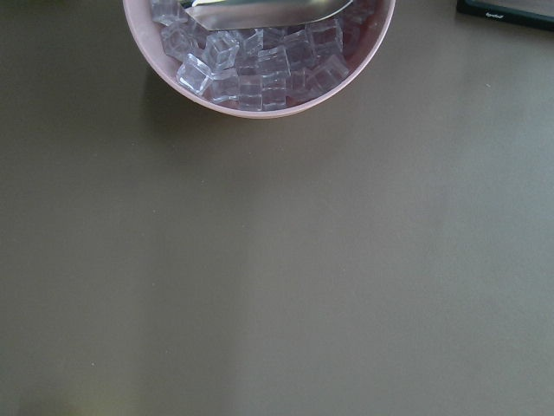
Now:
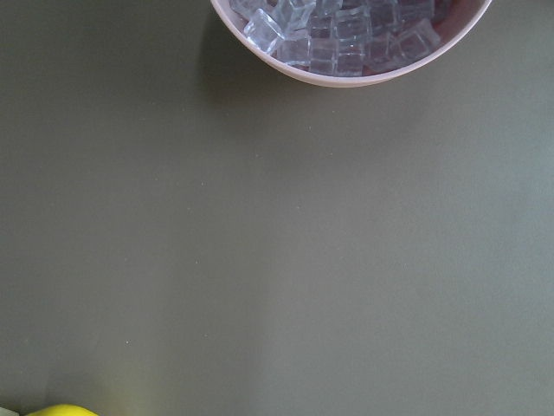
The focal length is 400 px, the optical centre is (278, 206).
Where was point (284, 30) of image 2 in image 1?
[214, 70]
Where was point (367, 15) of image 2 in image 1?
[285, 53]
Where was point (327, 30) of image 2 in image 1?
[252, 68]
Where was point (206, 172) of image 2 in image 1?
[157, 200]
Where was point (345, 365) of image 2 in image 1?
[298, 368]
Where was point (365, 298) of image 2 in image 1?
[311, 304]
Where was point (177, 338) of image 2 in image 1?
[140, 357]
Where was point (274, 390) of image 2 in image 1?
[234, 397]
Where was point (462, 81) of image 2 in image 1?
[381, 103]
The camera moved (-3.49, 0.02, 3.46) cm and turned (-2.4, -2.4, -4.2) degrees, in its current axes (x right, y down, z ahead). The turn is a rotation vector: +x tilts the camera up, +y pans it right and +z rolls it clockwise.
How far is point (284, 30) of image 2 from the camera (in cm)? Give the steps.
In image 1: (214, 70)
Lens distortion: small
With the camera's turn undone = (214, 70) rotated by (2.4, 2.4, 4.2) degrees = (241, 48)
Shift in x = 241 - 284 = -43 px
Pixels from centre = 241 - 278 = -37 px
Depth = (focal length * move right - pixels from centre * move ahead) / shift = (400 * (-3.49) - (-37) * 3.46) / (-43) = (-1396 - (-128.02)) / (-43) = -1267.98 / (-43) = 29.5 cm
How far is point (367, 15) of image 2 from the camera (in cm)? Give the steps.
In image 1: (285, 53)
Lens distortion: small
With the camera's turn undone = (285, 53) rotated by (2.4, 2.4, 4.2) degrees = (314, 35)
Shift in x = 314 - 367 = -53 px
Pixels from centre = 314 - 278 = 36 px
Depth = (focal length * move right - pixels from centre * move ahead) / shift = (400 * (-3.49) - 36 * 3.46) / (-53) = (-1396 - 124.56) / (-53) = -1520.56 / (-53) = 28.7 cm
